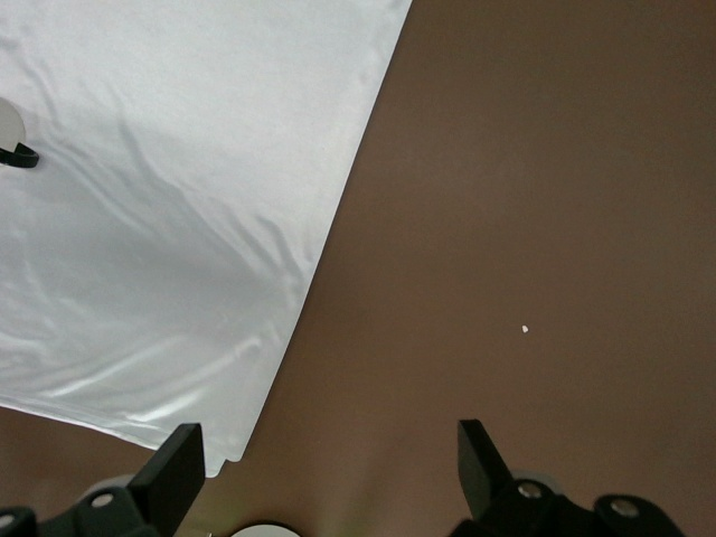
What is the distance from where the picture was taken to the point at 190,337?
58.3cm

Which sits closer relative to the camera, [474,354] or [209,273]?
[209,273]

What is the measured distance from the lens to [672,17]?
52.8cm

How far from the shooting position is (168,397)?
59.8cm

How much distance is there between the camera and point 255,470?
62.8 cm

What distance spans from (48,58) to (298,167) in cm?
31.6

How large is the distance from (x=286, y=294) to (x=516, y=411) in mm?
370

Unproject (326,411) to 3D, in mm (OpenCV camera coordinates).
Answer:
(-49, 200, 614)

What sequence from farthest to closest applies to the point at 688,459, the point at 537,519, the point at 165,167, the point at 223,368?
the point at 688,459 > the point at 223,368 > the point at 165,167 > the point at 537,519

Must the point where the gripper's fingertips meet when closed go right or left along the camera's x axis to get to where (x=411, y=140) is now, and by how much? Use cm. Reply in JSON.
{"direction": "right", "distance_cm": 7.5}

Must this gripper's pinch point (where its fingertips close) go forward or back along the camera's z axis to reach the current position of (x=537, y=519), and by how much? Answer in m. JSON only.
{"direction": "back", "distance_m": 0.070}

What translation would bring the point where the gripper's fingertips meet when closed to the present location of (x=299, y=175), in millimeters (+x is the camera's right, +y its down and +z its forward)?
(-67, -180, 383)

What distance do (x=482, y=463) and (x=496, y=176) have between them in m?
0.494

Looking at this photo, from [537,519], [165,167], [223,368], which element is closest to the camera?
[537,519]

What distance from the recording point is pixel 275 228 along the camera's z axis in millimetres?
559

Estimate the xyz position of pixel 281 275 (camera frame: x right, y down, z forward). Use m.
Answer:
(-0.104, 0.007, 0.571)

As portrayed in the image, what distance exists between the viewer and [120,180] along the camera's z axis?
1.768ft

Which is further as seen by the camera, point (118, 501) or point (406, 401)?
point (406, 401)

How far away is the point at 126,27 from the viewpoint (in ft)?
1.654

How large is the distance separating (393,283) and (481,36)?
326 mm

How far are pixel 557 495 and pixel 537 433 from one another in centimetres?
60.4

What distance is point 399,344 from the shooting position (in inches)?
23.57

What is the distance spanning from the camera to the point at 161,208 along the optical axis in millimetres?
548

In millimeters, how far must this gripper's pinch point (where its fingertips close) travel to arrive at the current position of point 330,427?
486

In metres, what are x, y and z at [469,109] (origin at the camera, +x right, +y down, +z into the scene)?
(0.136, -0.202, 0.541)

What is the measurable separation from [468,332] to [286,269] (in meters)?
0.263

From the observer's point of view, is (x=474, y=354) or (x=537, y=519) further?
(x=474, y=354)
